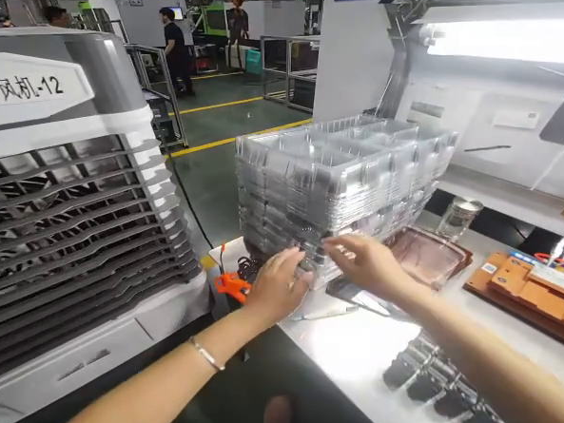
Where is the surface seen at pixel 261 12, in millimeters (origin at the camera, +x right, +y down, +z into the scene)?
(-390, -5005, 5012)

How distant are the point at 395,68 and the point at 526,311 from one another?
88.2 centimetres

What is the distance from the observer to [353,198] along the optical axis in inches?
21.94

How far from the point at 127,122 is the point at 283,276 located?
0.393 metres

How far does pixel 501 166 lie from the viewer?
788 millimetres

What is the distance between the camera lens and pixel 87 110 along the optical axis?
0.405m

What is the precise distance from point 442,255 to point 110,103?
903 mm

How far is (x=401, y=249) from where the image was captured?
3.044ft

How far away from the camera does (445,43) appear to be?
1.884 ft

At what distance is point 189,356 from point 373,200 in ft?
1.482

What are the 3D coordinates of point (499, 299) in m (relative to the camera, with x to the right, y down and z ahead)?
(0.524, 0.276, 0.781)

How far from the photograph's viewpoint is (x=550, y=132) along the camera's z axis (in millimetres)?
670

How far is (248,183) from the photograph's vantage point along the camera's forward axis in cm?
72.5

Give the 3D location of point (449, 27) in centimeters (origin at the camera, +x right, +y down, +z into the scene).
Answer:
(34.0, -49.0, 54.4)

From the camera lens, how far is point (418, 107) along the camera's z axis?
0.829 m

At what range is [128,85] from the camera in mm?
403

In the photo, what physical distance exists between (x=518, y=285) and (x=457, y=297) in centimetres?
14.2
